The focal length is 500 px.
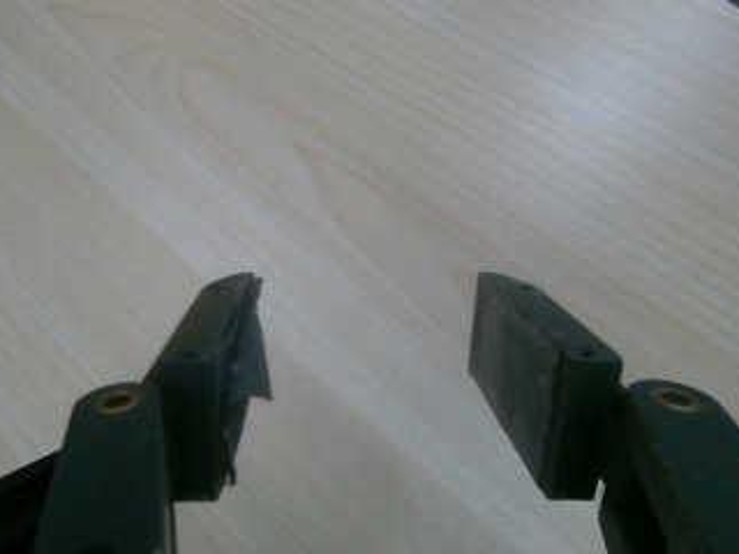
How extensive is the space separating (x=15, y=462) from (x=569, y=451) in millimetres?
160

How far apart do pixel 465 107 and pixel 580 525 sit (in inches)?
6.63

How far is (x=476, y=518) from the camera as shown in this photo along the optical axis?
15.4cm

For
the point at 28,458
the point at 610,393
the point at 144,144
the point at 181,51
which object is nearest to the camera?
the point at 610,393

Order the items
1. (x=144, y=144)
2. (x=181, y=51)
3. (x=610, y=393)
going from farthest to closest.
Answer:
(x=181, y=51) > (x=144, y=144) > (x=610, y=393)

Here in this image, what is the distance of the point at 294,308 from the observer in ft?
0.588

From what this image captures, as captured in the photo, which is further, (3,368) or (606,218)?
(606,218)

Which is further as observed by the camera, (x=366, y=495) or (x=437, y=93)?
(x=437, y=93)

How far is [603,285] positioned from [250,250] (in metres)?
0.132

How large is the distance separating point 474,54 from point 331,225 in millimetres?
119

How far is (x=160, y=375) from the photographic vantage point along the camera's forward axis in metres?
0.069

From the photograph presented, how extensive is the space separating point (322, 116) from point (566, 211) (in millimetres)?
110

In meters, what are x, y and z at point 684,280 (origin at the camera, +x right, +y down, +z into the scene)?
(0.117, 0.001, 0.198)

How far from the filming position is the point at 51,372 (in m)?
0.160

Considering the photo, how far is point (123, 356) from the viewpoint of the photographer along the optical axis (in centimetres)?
16.5

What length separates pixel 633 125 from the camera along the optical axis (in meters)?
0.232

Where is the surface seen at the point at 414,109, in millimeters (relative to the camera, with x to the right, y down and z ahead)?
(19, -75, 227)

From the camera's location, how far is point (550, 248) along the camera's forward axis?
0.200 m

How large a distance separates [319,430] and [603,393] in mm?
105

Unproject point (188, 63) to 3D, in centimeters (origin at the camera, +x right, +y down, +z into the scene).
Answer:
(-8.6, -10.1, 22.9)

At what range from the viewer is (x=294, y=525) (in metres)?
0.148

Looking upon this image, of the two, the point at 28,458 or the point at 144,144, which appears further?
the point at 144,144

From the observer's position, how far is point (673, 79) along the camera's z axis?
24.8cm
